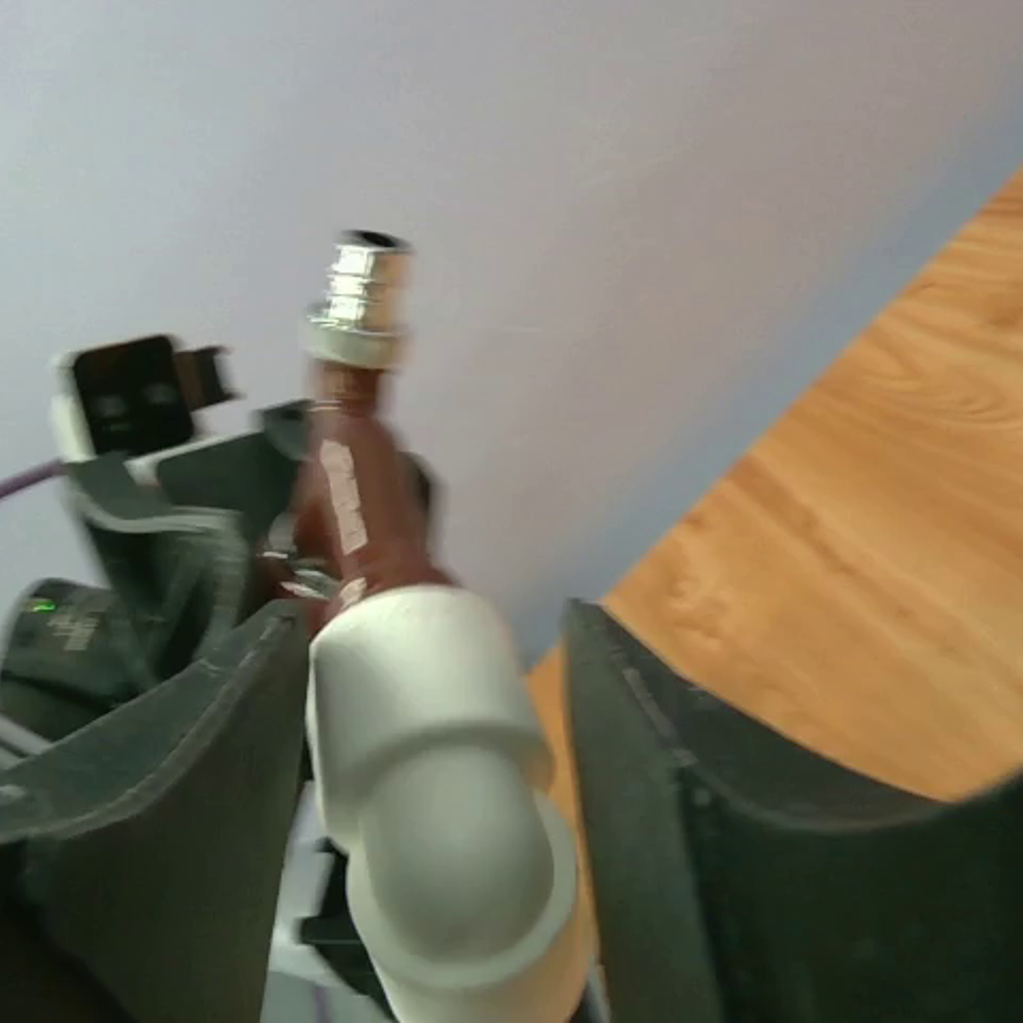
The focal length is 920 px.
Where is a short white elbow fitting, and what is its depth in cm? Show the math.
Location: (448, 830)
Endpoints: (338, 843), (544, 787)
Span in pixels = sqrt((544 - 338)^2 + (843 - 787)^2) = 213 px
True span: about 3.1 cm
Depth = focal length * true span / span in pixels = 920 * 3.1 / 213 = 13.4 cm
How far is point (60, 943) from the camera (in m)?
0.06
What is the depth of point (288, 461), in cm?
29.9
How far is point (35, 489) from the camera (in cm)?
68.3
